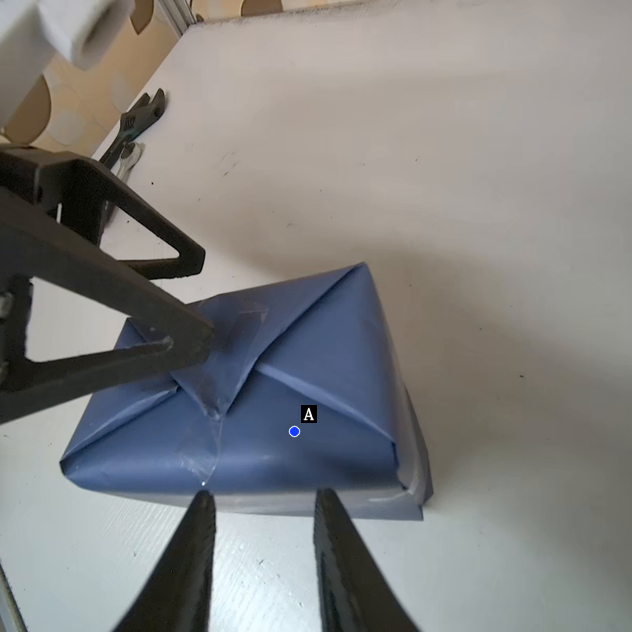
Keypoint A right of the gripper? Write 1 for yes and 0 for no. 1
